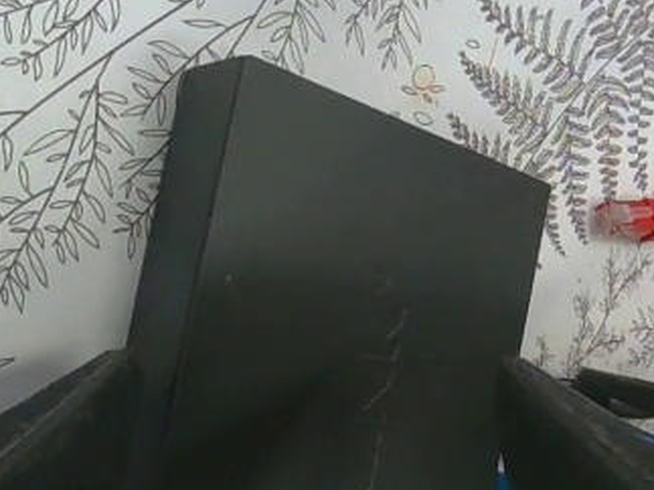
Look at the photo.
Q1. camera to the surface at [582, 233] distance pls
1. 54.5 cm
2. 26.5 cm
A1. 2

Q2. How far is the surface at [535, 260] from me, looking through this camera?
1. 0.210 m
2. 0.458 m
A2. 1

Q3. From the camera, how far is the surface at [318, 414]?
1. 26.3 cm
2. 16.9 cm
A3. 2

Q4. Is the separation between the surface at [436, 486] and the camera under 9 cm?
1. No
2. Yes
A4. 1

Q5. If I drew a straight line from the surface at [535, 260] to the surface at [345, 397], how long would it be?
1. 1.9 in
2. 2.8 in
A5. 2

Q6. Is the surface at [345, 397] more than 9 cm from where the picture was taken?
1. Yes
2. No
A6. 1

